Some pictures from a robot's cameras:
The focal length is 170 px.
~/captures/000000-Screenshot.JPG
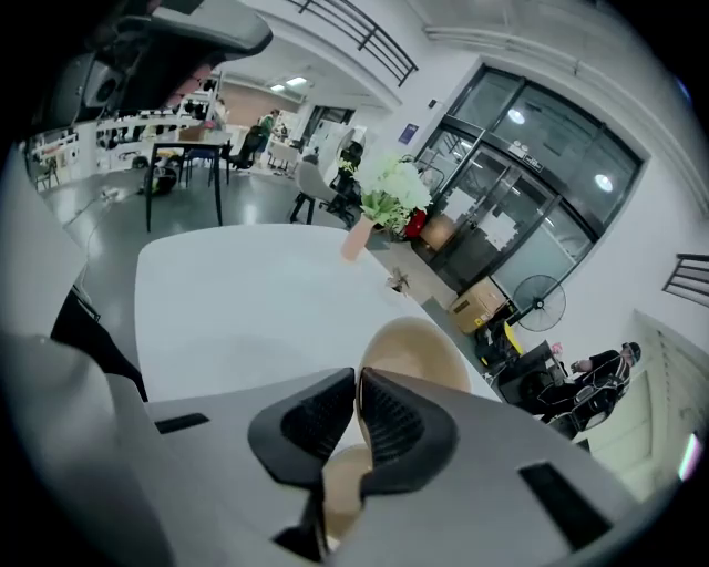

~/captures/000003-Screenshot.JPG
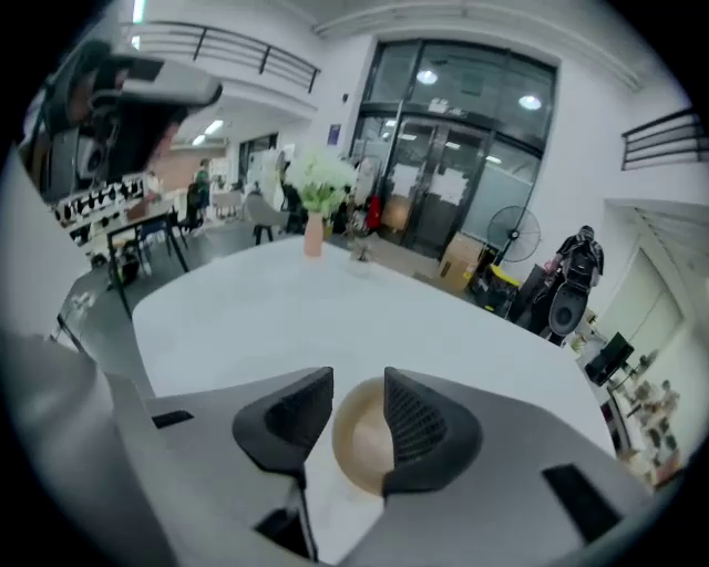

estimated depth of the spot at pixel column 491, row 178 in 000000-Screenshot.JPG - 7 feet.
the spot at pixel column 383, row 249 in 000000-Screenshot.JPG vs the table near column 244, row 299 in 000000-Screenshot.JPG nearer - The table near column 244, row 299 in 000000-Screenshot.JPG.
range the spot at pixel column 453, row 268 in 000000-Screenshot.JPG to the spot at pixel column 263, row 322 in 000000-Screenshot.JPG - 12 feet.
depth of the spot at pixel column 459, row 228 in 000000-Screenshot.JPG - 9 feet.
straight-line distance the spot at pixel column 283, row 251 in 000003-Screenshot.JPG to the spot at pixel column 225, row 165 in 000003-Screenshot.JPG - 26 feet.
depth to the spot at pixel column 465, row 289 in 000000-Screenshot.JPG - 10 feet.
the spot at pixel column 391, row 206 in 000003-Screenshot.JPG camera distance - 11 feet.
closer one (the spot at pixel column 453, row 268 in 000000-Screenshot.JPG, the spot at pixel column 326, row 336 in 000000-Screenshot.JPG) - The spot at pixel column 326, row 336 in 000000-Screenshot.JPG.
